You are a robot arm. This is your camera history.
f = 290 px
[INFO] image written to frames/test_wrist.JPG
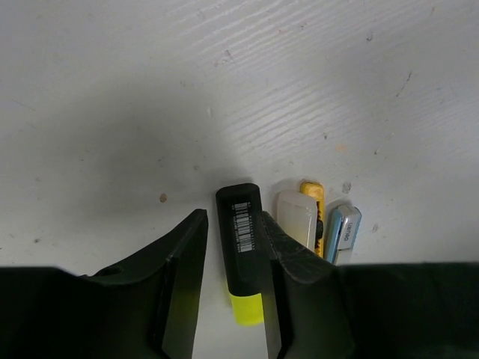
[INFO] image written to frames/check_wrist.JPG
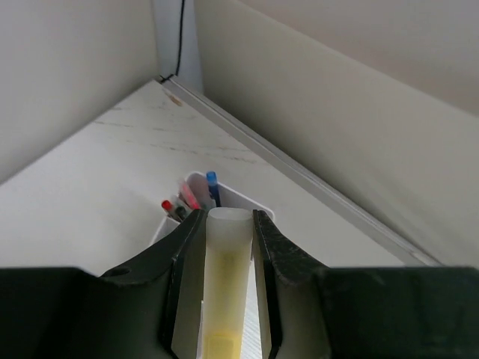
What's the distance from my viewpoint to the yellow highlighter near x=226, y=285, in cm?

15.4 cm, roughly.

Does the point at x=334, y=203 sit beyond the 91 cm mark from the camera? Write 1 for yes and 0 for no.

0

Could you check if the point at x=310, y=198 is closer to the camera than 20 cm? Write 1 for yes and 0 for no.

0

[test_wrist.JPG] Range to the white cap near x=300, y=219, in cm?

I'd say 16.2 cm.

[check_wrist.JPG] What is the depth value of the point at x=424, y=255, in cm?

46.5 cm from the camera.

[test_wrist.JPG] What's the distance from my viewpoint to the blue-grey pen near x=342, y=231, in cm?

About 18.0 cm.

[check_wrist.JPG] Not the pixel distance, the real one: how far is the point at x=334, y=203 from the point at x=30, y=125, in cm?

They're about 44.7 cm apart.

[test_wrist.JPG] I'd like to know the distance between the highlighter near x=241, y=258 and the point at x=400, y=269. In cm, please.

Straight line: 13.9 cm.

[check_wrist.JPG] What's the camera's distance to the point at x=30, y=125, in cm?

Approximately 37.5 cm.

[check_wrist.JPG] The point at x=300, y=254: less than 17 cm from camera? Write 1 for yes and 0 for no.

1

